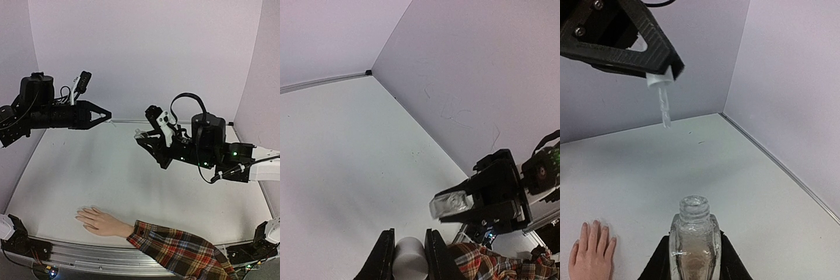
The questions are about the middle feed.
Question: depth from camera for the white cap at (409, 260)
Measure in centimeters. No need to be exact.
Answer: That's 7 centimeters.

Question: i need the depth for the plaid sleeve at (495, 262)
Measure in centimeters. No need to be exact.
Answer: Around 54 centimeters.

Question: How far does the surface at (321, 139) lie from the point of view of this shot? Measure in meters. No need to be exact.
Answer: Around 0.52 meters.

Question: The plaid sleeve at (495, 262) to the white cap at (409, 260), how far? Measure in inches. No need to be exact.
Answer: That's roughly 25 inches.

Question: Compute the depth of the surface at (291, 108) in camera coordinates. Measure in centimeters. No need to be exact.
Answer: Around 52 centimeters.

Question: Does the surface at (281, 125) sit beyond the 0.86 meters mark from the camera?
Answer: no

